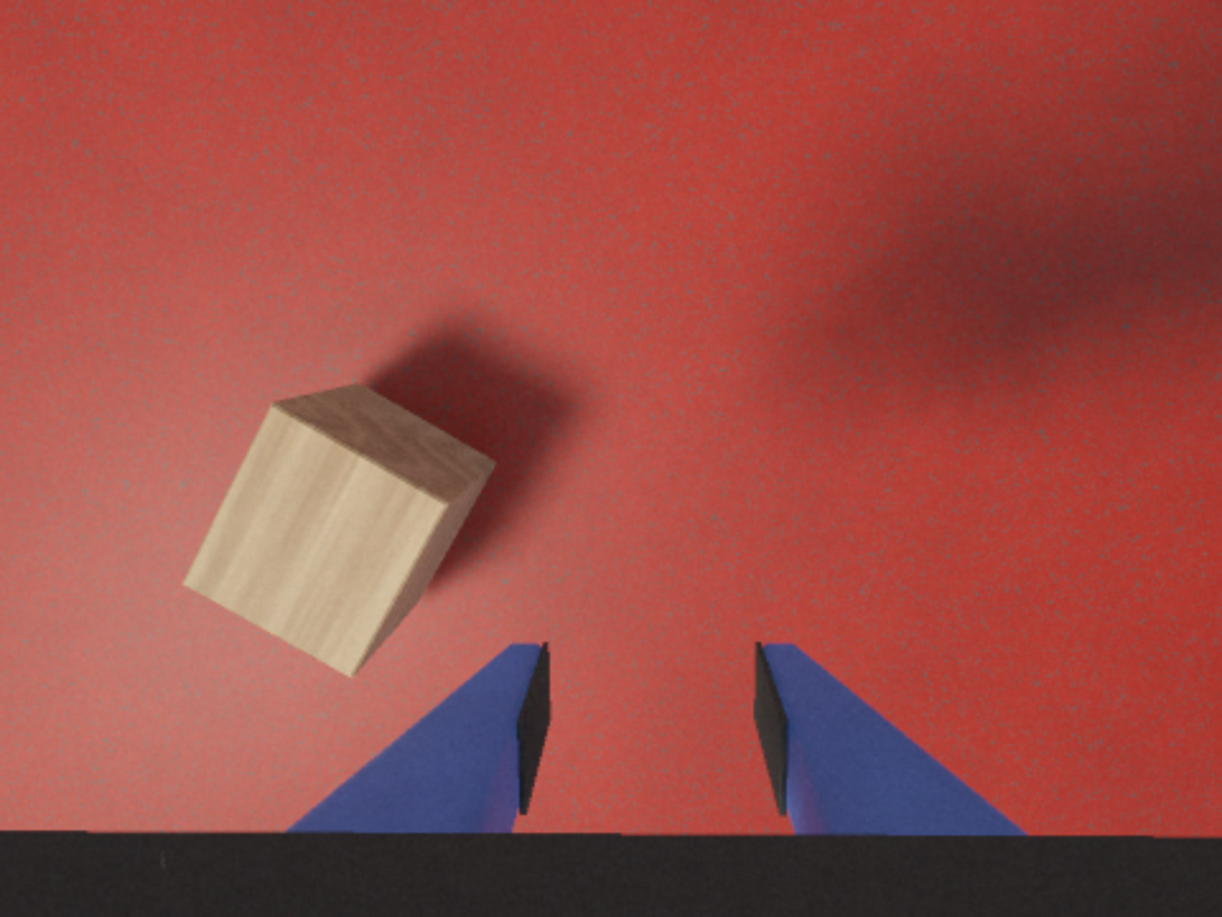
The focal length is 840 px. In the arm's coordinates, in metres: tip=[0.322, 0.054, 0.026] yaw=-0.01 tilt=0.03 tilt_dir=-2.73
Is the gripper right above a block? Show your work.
Block: at (337, 523)
Spot straight below the gripper: (660, 522)
Gap right in the image ≈ -0.085 m
Gap up in the image ≈ 0.016 m
Image right, in the arm's axes = (cos(yaw), sin(yaw)) = (cos(-0.01), sin(-0.01)) = (1.000, -0.010)
Image up, in the arm's axes = (-sin(yaw), cos(yaw)) = (0.010, 1.000)
Move = gap right × image right + gap up × image up = -0.085 × (1.000, -0.010) + 0.016 × (0.010, 1.000) = (-0.085, 0.017) m
Target = tip + move = (0.322, 0.054) + (-0.085, 0.017) = (0.237, 0.071) m
Distance to move = √((-0.085)² + 0.017²) = 0.087 m
Lined up (within 0.02 m)? 0.087 ≥ 0.02, so no
